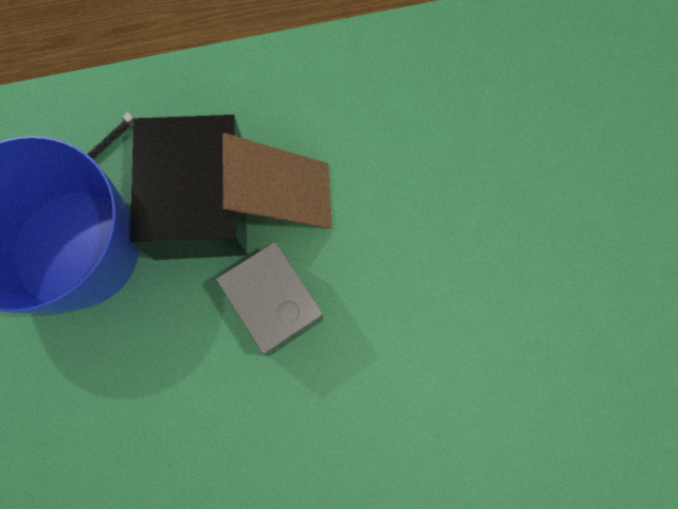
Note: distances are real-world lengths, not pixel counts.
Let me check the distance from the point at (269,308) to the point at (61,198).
about 26.1 cm
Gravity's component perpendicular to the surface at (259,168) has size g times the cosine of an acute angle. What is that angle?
about 40 degrees
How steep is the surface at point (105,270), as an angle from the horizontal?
about 85 degrees
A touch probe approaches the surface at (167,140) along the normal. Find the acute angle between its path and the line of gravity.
about 0 degrees
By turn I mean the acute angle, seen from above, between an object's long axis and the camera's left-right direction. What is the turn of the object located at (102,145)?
about 48 degrees
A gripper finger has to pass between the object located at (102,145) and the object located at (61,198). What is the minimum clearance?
about 3.1 cm
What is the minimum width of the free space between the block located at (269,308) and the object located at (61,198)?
about 8.6 cm
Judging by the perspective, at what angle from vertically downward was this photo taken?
about 13 degrees
